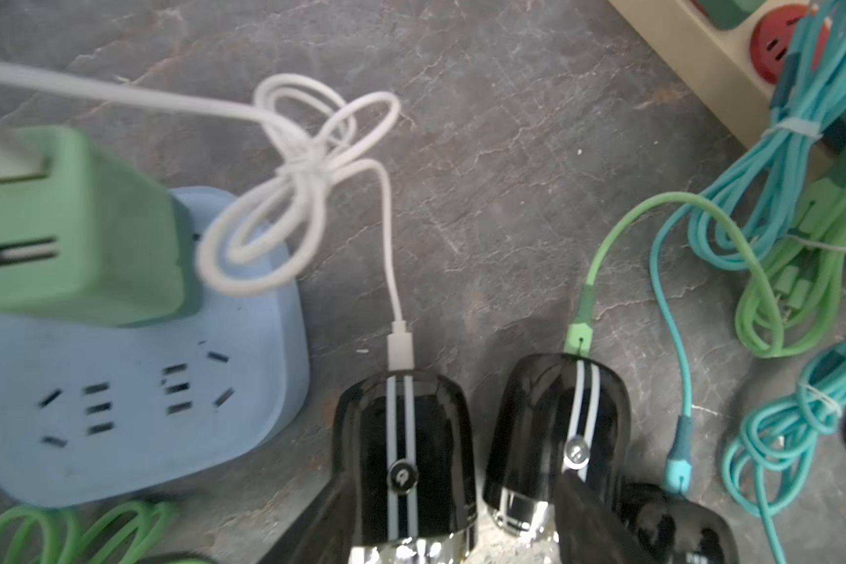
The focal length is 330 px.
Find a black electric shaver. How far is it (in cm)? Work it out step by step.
Location: (565, 414)
Edges: (493, 436), (623, 463)
Span in pixels = sqrt((623 - 493)**2 + (463 - 436)**2) = 133 px
Actual span ~ 5.2 cm
Depth = focal length * actual span / span in pixels = 330 * 5.2 / 133 = 12.9 cm
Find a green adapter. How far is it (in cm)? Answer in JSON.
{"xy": [92, 227], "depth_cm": 8.0}
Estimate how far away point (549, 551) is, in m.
0.151
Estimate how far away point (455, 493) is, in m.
0.121
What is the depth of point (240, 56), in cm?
16.3
